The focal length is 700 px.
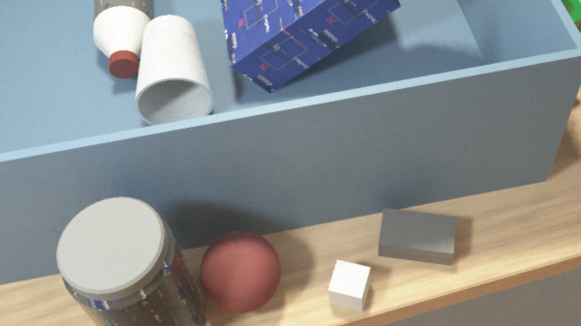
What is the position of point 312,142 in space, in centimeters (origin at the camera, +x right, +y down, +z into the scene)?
(1.7, -1.6, 53.3)

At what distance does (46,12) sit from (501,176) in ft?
1.828

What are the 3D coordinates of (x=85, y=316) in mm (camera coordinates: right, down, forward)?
(-175, 131, 607)

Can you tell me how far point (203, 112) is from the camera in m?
0.702

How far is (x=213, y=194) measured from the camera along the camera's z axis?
22.41 inches

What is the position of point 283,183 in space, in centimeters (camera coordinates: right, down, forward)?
(-0.6, 1.7, 57.2)

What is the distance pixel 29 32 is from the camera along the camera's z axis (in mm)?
814

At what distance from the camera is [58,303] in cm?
61.6

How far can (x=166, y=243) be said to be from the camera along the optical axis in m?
0.483

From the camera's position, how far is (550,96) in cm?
53.2

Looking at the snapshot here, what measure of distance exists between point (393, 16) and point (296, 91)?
0.489 feet

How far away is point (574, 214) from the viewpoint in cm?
61.6

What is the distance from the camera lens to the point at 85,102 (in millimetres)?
743

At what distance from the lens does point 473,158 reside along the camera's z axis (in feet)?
1.924
